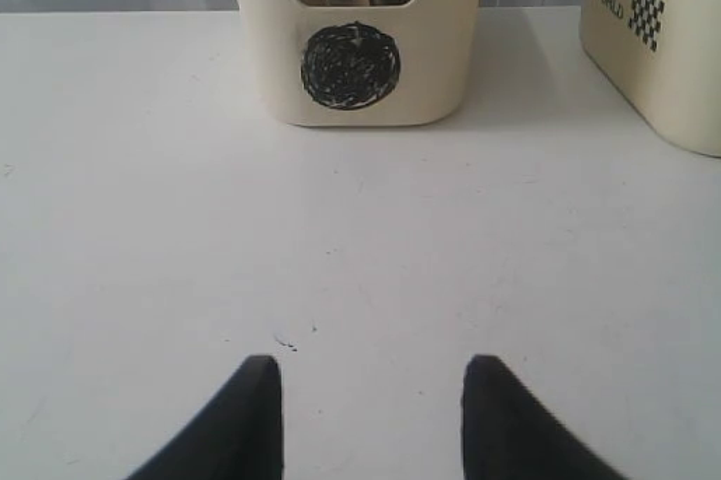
**Question:** TCP to the triangle bin @ 702,42, side/vertical/depth components (cm)? Use signs: + is left and up and forward.
**Answer:** (-20.0, +2.6, +32.6)

**Question:** TCP to the circle bin @ 352,0, side/vertical/depth components (cm)? Count left and up and forward as positive.
**Answer:** (+0.9, +4.9, +36.4)

